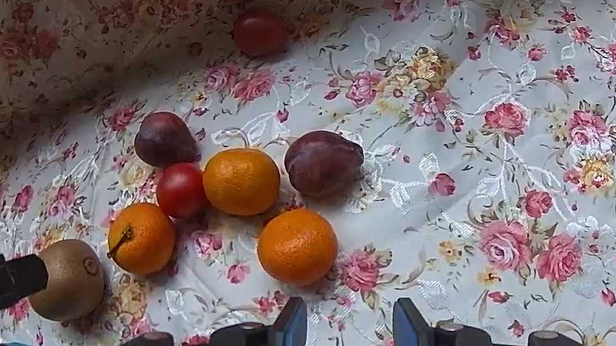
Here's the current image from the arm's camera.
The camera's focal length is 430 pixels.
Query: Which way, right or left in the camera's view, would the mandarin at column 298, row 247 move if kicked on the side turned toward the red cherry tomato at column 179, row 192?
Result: Right
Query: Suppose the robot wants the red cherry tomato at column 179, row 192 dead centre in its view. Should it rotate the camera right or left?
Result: Left
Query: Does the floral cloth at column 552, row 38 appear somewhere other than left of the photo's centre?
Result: Yes
